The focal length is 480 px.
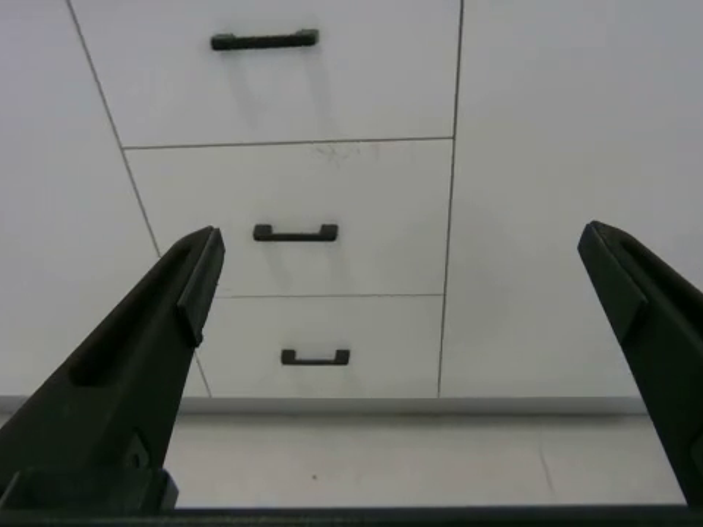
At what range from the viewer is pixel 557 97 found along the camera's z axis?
491 millimetres

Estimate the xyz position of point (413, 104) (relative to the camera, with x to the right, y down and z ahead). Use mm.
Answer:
(65, -167, 509)

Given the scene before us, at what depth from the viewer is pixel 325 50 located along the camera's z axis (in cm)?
48.9

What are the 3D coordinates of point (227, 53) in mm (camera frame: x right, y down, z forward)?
(-127, -214, 501)

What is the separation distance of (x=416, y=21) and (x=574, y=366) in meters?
0.526

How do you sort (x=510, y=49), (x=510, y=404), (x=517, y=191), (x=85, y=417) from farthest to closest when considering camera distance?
1. (x=510, y=404)
2. (x=517, y=191)
3. (x=510, y=49)
4. (x=85, y=417)

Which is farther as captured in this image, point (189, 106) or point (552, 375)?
point (552, 375)

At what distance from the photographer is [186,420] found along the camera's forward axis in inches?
34.07

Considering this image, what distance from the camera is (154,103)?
1.775ft

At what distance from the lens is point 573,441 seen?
0.792 meters

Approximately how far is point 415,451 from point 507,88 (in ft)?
1.907

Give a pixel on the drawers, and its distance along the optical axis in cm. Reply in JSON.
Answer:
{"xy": [290, 191], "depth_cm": 58.0}

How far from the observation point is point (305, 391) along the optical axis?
0.779 meters

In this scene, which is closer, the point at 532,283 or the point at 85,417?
the point at 85,417

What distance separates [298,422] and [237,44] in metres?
0.620

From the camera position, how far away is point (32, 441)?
0.071 meters

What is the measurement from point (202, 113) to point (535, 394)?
0.616 m

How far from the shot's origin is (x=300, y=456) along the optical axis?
804 mm
